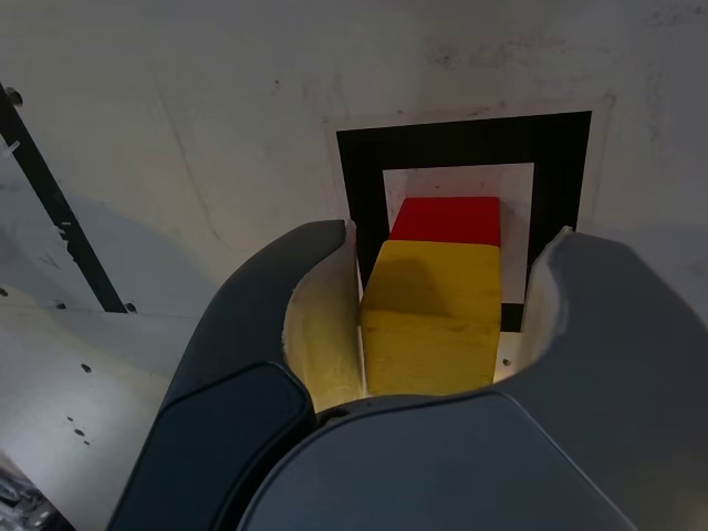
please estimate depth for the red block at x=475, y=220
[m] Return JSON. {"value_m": 0.165}
